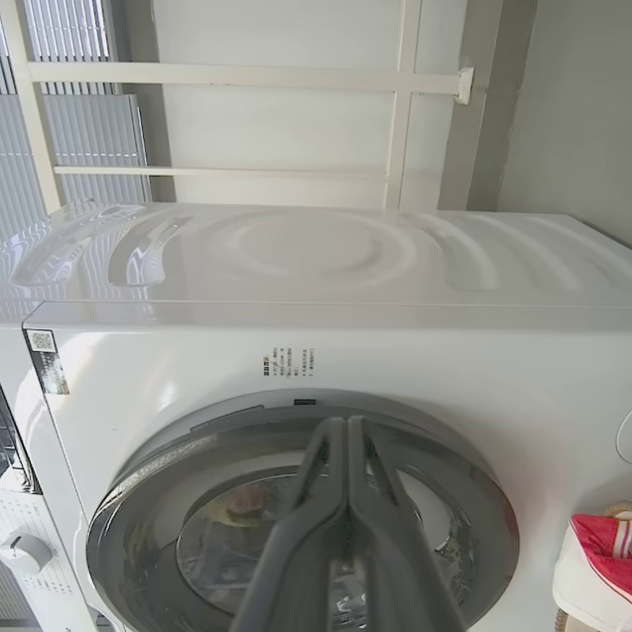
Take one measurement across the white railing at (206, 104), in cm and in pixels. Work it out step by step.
Real span ≈ 76.7 cm
Opposite edges: (21, 104), (410, 104)
Span in the image = 410 - 21 = 389 px
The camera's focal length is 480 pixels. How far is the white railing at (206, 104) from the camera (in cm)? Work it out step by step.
Depth = focal length × real span / span in the image = 480 × 76.7 / 389 = 94.6 cm
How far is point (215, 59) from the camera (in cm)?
101.5
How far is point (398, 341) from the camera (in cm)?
41.8
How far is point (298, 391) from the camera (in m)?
0.444
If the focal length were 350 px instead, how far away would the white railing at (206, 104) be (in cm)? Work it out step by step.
Depth = focal length × real span / span in the image = 350 × 76.7 / 389 = 69.0 cm
